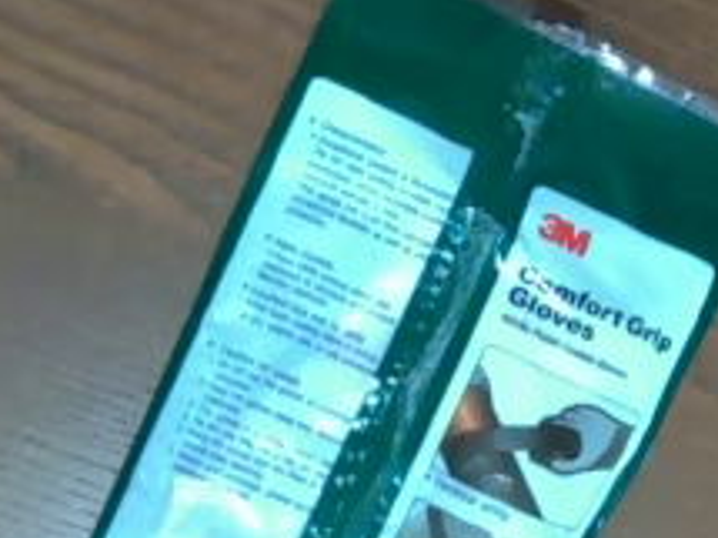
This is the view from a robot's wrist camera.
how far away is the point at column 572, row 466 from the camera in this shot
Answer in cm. 30.1
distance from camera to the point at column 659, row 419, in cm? 31.2
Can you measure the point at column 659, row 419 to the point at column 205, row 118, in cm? 15.9
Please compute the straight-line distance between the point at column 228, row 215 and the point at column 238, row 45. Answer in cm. 4.9
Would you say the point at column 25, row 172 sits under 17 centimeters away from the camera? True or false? False
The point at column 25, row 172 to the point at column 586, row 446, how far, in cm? 17.8
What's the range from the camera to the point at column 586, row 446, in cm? 30.2
